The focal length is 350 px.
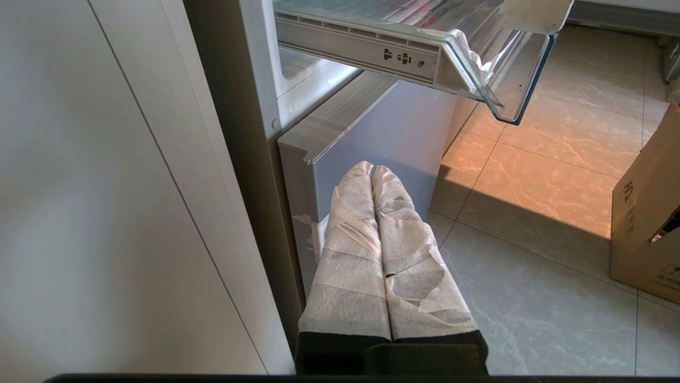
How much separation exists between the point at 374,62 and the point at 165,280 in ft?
0.95

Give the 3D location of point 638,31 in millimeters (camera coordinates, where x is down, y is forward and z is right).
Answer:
(-1174, 2486, 2132)

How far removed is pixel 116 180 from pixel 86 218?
33mm

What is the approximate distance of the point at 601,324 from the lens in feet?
3.48

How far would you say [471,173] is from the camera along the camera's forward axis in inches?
60.14

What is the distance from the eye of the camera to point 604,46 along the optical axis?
7.781 ft

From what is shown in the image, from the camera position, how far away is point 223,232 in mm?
390

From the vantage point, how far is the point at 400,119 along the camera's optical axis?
1.741 ft

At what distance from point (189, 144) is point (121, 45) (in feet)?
0.32

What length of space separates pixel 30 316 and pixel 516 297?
1206 millimetres

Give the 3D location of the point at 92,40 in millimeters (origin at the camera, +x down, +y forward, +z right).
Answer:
(-94, 210, -150)

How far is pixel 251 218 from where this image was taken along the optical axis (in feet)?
1.54

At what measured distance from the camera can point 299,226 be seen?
17.59 inches

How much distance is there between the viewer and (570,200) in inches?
55.56

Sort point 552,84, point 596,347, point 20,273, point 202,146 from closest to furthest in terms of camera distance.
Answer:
point 20,273 → point 202,146 → point 596,347 → point 552,84

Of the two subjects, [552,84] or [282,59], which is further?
[552,84]

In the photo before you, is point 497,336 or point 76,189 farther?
point 497,336

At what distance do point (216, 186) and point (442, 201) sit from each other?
1.19 meters

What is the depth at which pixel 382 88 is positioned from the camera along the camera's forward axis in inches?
17.51

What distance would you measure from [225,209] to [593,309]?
121.8 cm

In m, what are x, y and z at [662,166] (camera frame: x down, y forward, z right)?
(-0.092, 1.116, 1.036)

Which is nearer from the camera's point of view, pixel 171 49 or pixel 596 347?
pixel 171 49

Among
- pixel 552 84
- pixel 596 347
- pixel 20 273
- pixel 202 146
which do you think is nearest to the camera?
pixel 20 273
